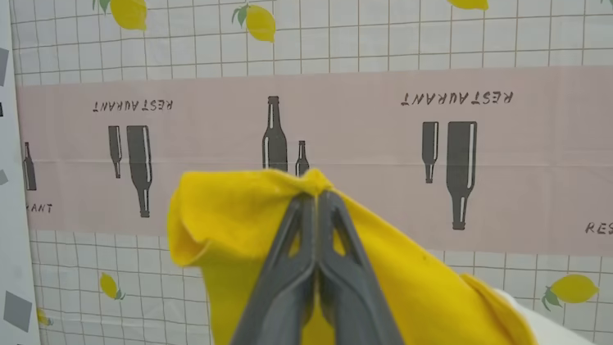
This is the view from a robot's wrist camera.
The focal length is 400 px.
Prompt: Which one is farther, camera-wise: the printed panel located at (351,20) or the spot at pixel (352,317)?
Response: the printed panel located at (351,20)

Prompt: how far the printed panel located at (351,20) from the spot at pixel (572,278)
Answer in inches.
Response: 22.0 in

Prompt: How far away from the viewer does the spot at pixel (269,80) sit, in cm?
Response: 69.9 cm

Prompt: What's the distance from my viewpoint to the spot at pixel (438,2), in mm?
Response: 638 mm

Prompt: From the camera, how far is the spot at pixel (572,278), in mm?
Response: 647 mm

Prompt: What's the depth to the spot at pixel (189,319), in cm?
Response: 78.1 cm

